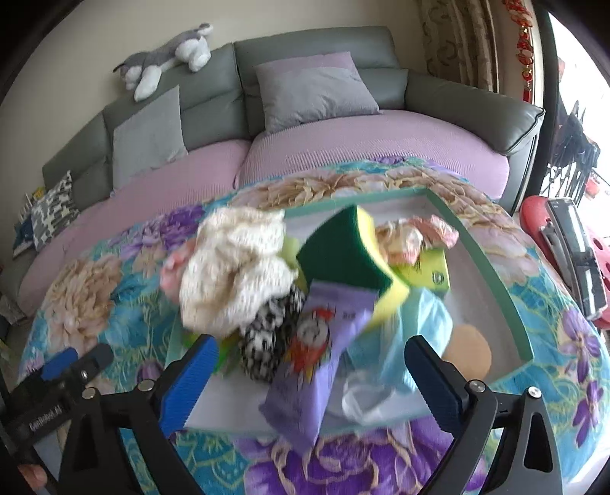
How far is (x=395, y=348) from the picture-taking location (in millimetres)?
129

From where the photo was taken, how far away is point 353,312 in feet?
0.410

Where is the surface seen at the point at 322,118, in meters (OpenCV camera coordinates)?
(0.043, -0.494, 0.656)

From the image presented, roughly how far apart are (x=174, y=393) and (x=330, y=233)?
6.12 inches

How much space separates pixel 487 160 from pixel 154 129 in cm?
116.1

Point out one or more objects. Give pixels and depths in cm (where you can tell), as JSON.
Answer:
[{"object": "orange puff", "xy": [469, 350], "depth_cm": 13.4}, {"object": "cream knitted cloth", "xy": [233, 274]}, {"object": "green-rimmed box", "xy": [488, 269], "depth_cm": 16.4}, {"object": "red stool", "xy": [541, 217]}, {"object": "pale blue cloth", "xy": [416, 328], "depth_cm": 13.2}, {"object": "plush dog", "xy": [168, 57]}]

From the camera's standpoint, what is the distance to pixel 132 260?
1.055 ft

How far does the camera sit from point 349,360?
16.5 centimetres

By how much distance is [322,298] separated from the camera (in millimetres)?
152

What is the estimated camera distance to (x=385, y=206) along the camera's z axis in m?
0.266

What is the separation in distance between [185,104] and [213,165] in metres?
0.520

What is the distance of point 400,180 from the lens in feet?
1.077

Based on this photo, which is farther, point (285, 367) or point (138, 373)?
point (138, 373)

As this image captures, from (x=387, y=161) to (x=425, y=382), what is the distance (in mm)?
407

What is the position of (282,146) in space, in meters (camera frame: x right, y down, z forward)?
(-0.069, -0.315, 0.542)

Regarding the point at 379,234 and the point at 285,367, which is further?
the point at 379,234

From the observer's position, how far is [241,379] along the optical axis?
0.173 meters

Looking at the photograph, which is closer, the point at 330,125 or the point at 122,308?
the point at 122,308
